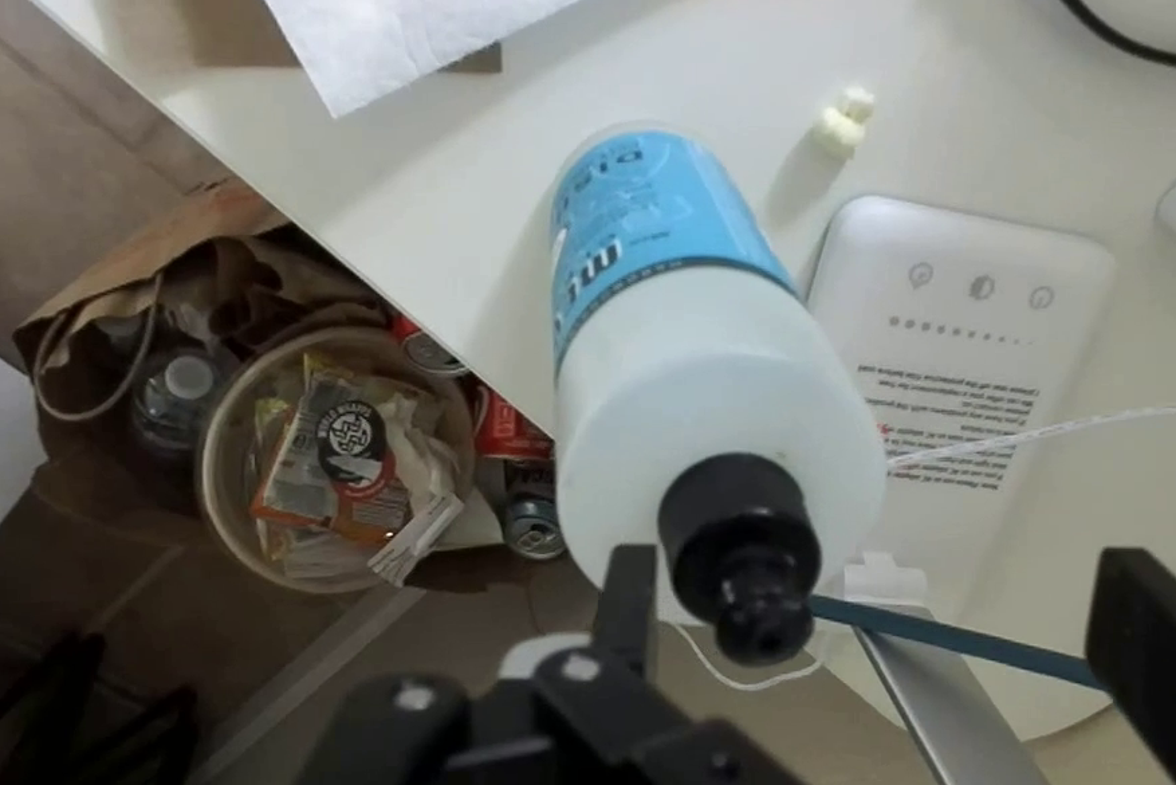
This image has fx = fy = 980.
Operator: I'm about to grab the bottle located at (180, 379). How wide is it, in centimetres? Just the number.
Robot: 5.0
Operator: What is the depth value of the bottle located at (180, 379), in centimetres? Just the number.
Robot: 66.5
